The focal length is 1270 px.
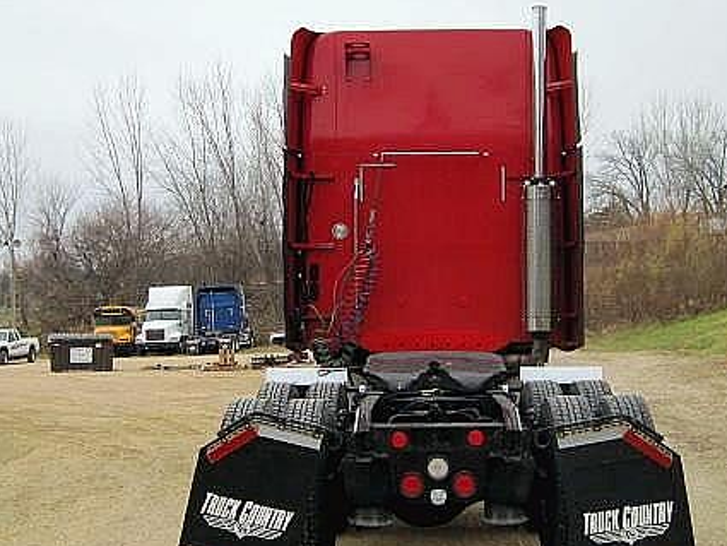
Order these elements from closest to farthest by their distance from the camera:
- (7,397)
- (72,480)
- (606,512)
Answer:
1. (606,512)
2. (72,480)
3. (7,397)

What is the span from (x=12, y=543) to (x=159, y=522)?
1220 mm

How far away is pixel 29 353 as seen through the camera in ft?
195

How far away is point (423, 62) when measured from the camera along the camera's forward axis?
9.45 m

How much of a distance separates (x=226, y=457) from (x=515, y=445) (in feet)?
5.65

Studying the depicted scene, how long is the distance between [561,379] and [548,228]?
108 centimetres

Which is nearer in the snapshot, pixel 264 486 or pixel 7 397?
pixel 264 486

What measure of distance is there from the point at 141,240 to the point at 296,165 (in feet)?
223

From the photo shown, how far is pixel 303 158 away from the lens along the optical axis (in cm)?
939

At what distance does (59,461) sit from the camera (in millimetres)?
15260

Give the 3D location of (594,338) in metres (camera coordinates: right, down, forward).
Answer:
(8.38, 2.36, 46.00)

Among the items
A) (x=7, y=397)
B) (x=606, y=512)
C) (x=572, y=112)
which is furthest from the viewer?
(x=7, y=397)

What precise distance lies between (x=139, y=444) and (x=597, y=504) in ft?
35.1

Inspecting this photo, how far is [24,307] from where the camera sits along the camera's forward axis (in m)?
78.1

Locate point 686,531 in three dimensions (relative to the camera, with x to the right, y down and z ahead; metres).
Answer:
(1.88, 1.50, 7.37)

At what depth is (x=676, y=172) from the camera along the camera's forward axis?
67746 millimetres

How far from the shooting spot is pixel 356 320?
938cm

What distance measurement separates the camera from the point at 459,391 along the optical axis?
7795 mm

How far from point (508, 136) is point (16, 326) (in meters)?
68.6

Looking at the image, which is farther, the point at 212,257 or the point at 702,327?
the point at 212,257

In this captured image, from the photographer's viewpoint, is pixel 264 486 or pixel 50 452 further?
pixel 50 452

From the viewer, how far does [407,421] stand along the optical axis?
7.56 m

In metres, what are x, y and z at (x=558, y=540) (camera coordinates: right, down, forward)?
(1.15, 1.57, 7.46)
